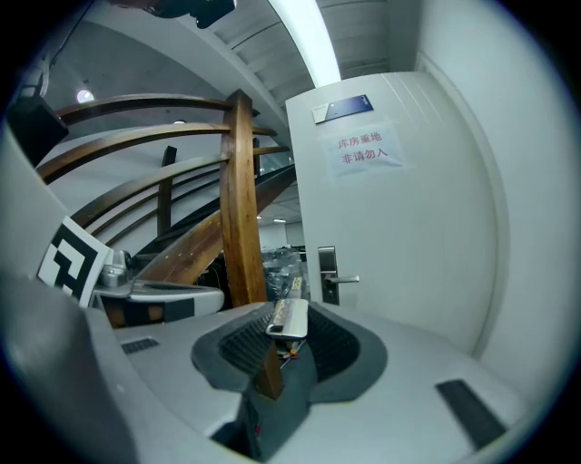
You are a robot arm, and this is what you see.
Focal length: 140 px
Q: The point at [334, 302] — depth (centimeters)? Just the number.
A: 52.6
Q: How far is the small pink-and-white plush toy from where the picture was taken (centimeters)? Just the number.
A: Not in the image.
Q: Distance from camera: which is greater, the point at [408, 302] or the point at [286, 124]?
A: point at [286, 124]
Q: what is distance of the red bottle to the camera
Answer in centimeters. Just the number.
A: Not in the image.
